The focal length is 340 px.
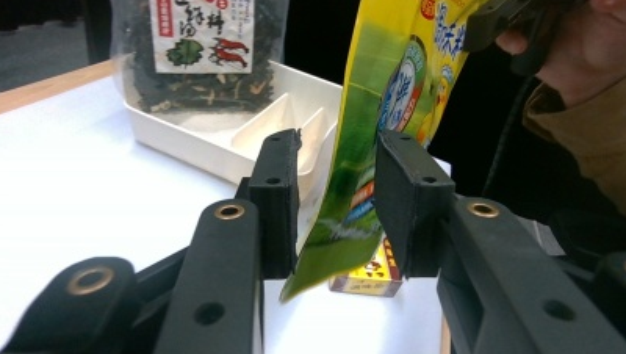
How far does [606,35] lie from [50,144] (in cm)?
49.9

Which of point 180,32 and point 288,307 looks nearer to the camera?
point 288,307

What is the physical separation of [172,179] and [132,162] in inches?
2.01

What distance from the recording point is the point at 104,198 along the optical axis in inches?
12.52

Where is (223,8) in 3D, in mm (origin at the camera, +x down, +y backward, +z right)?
(-170, -341, -91)

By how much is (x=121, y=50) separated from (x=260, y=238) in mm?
338

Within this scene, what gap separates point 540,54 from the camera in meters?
0.27

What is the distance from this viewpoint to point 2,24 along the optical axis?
1845 mm

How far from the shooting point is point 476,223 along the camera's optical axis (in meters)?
0.07

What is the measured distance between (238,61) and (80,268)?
0.35 meters

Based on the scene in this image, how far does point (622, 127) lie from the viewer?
28.2 centimetres

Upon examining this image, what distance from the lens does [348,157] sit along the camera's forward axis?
0.398 feet

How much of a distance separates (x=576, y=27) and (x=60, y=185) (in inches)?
17.81

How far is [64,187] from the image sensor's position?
31.8 centimetres

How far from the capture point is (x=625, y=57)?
239 mm

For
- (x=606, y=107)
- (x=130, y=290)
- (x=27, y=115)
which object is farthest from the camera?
(x=27, y=115)

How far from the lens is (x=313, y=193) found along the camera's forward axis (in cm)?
38.8

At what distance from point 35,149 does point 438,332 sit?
42.6cm

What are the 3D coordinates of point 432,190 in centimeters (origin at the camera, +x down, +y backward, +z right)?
(0.3, -8.0, 2.8)

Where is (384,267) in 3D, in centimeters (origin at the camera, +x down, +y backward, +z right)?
(7.8, -29.5, 6.2)

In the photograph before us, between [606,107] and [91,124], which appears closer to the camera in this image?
[606,107]

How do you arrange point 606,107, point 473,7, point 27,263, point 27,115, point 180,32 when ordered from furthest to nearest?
point 27,115 → point 180,32 → point 606,107 → point 27,263 → point 473,7
